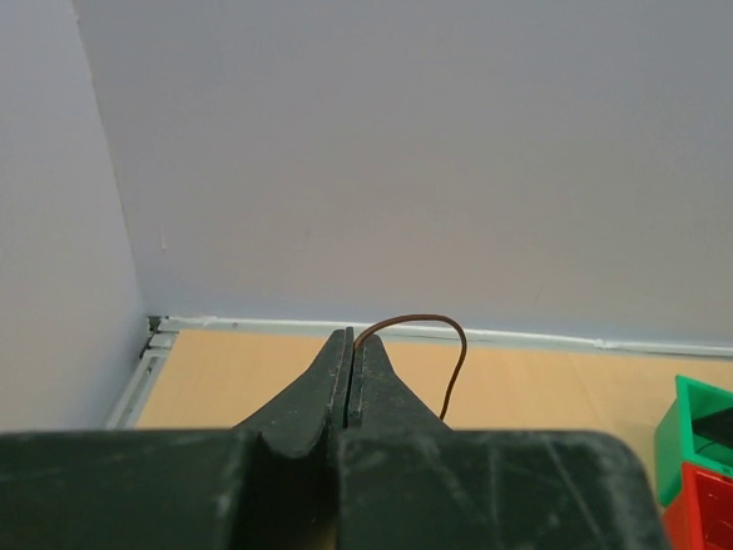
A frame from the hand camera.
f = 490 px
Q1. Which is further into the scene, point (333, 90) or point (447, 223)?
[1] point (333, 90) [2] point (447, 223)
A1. [2]

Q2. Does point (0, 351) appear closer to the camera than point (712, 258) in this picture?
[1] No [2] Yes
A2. [2]

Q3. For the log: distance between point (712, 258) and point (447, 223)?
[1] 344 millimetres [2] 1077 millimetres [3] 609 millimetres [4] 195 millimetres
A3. [1]

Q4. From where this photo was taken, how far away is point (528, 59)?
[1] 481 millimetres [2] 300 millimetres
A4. [1]

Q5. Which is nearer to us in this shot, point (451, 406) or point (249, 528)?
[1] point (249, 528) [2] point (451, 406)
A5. [1]

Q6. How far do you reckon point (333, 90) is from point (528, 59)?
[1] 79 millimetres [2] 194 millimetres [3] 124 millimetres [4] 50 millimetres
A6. [2]

